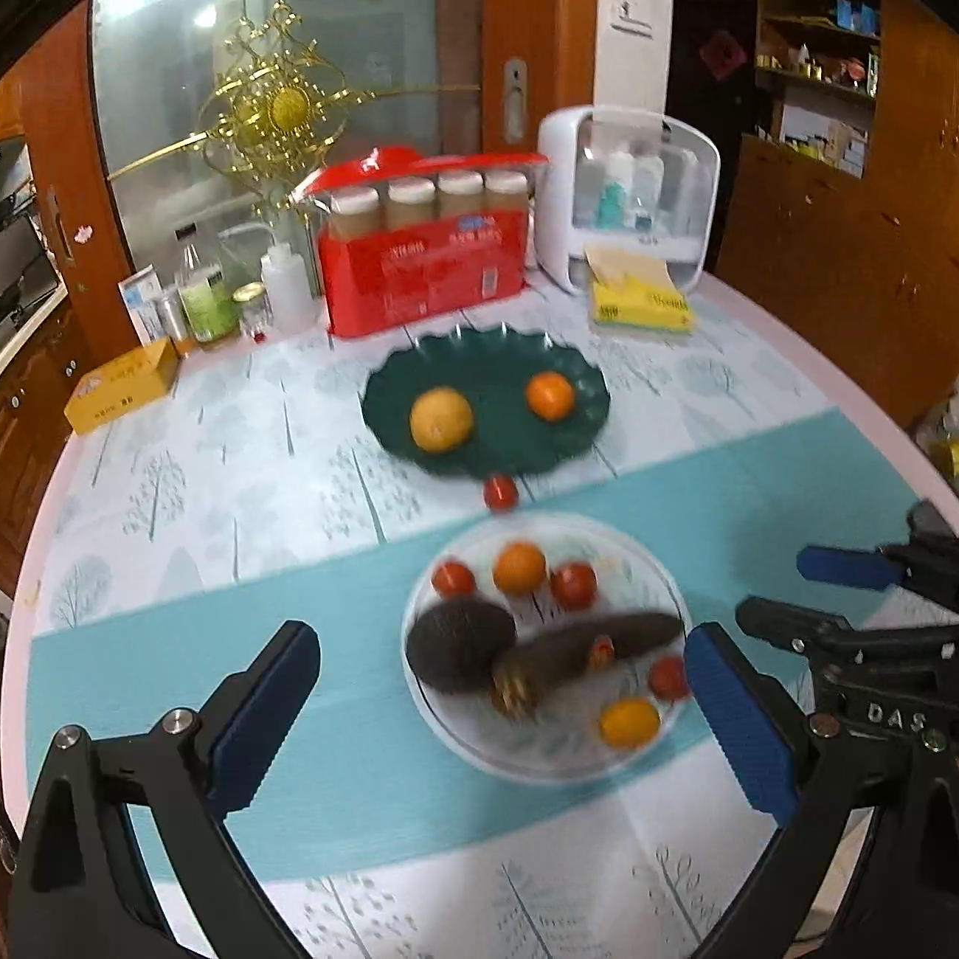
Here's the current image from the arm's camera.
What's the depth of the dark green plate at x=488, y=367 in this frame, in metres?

Around 0.487 m.

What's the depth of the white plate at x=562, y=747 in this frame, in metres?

Around 0.250 m.

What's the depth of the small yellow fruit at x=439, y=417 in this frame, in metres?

Around 0.371 m.

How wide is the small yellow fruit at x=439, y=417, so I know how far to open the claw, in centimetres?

Close to 5.4 cm.

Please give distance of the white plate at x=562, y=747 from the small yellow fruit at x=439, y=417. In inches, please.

They're about 10.5 in apart.

